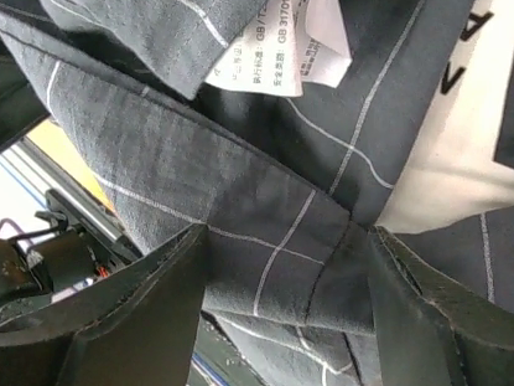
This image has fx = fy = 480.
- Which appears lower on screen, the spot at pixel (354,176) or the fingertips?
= the fingertips
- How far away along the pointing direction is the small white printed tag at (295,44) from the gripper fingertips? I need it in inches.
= 0.8
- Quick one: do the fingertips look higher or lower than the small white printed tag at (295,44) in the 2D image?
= lower
